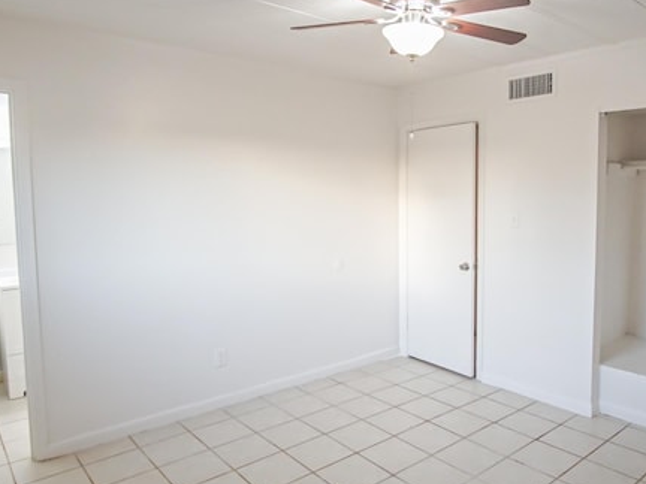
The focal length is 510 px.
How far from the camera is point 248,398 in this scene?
3.87 m

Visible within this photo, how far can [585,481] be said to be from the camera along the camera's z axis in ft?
8.57

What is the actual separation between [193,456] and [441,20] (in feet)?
8.86

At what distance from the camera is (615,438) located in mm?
3030

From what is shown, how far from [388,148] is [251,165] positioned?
1.37 metres

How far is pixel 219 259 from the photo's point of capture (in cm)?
367

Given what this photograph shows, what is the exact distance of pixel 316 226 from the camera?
13.6ft

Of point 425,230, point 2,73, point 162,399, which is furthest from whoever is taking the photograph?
point 425,230

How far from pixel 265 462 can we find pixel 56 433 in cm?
123

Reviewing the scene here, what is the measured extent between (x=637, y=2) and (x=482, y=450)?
2541 mm

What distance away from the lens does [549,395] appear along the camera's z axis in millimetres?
3580

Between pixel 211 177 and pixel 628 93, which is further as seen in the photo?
pixel 211 177

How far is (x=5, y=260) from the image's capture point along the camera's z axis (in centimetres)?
437

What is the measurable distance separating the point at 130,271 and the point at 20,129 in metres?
0.99

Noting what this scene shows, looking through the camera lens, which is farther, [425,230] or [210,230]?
[425,230]

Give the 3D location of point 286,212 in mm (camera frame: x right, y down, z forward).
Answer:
(-269, -223, 3956)

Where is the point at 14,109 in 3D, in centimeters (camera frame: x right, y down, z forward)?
(-165, -71, 294)

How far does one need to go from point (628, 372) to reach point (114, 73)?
375 centimetres

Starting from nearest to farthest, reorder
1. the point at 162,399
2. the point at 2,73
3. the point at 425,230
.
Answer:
the point at 2,73 → the point at 162,399 → the point at 425,230

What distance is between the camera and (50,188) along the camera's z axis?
3.05 metres

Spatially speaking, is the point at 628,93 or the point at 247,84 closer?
the point at 628,93

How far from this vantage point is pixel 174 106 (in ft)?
11.2

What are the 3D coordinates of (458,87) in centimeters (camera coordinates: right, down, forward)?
(109, -124, 402)
